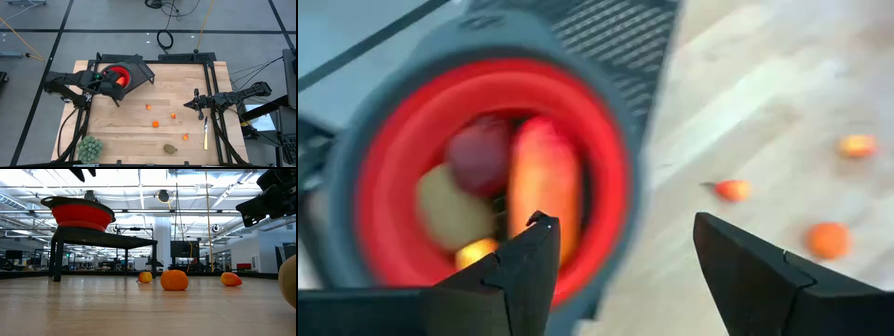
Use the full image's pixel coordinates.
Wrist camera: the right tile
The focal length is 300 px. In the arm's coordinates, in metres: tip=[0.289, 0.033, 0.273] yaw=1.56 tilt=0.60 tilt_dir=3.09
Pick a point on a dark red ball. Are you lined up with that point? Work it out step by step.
Dark red ball: pixel (477, 153)
Going straight down, the gripper lands at: (611, 234)
Offset right in the image ~ -0.087 m
Offset up in the image ~ 0.051 m
Image right, in the arm's axes = (cos(yaw), sin(yaw)) = (cos(1.56), sin(1.56)) = (0.011, 1.000)
Image up, in the arm's axes = (-sin(yaw), cos(yaw)) = (-1.000, 0.011)
Move = offset right * image right + offset up * image up = -0.087 * (0.011, 1.000) + 0.051 * (-1.000, 0.011) = (-0.052, -0.086) m
Goal = tip + move = (0.289, 0.033) + (-0.052, -0.086) = (0.237, -0.053) m
Length of the move = sqrt((-0.052)**2 + (-0.086)**2) = 0.100 m
Lined up (within 0.02 m)? 0.100 >= 0.02, so no
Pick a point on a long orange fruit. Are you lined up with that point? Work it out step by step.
Long orange fruit: pixel (542, 182)
Going straight down, the gripper lands at: (611, 234)
Offset right in the image ~ -0.046 m
Offset up in the image ~ 0.037 m
Image right, in the arm's axes = (cos(yaw), sin(yaw)) = (cos(1.56), sin(1.56)) = (0.011, 1.000)
Image up, in the arm's axes = (-sin(yaw), cos(yaw)) = (-1.000, 0.011)
Move = offset right * image right + offset up * image up = -0.046 * (0.011, 1.000) + 0.037 * (-1.000, 0.011) = (-0.038, -0.046) m
Goal = tip + move = (0.289, 0.033) + (-0.038, -0.046) = (0.251, -0.013) m
Length of the move = sqrt((-0.038)**2 + (-0.046)**2) = 0.060 m
Lined up (within 0.02 m)? 0.060 >= 0.02, so no
